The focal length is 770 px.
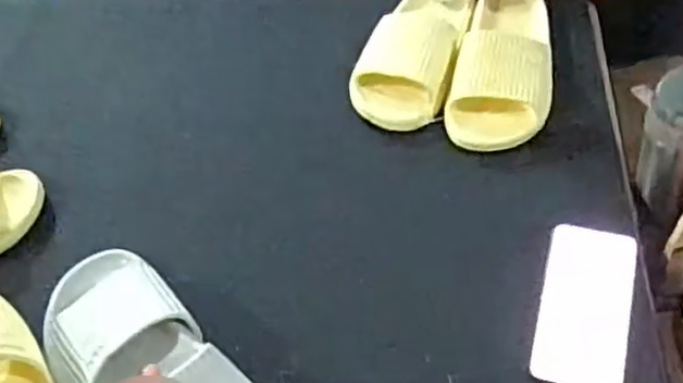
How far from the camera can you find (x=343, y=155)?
0.814m

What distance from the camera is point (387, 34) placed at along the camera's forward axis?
858 mm

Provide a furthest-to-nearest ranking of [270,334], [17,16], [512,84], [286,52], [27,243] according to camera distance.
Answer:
1. [17,16]
2. [286,52]
3. [512,84]
4. [27,243]
5. [270,334]

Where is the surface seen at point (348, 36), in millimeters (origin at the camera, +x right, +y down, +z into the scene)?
(8, -187, 939)

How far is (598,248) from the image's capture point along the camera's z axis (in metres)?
0.697

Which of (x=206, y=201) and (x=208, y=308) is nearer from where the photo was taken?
(x=208, y=308)

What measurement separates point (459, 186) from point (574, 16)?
29.3cm

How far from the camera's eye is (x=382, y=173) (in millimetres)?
799

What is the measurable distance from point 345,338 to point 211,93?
359mm

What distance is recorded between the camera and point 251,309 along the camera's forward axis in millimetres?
697

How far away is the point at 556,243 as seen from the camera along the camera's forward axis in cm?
70.0

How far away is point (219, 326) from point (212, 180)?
0.180m

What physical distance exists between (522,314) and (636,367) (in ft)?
0.330

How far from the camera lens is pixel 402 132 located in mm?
822

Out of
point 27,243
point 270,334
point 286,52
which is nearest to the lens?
point 270,334

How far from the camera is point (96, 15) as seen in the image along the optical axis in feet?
3.403

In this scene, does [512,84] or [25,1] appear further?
[25,1]

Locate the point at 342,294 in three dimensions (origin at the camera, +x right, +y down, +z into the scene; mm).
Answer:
(0, 96, 714)

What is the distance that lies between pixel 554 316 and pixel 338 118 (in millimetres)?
321

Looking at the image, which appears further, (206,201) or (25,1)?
(25,1)

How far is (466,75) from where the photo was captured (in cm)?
83.1

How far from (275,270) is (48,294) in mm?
208

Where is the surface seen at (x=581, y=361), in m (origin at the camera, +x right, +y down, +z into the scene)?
(0.199, 0.141, 0.634)
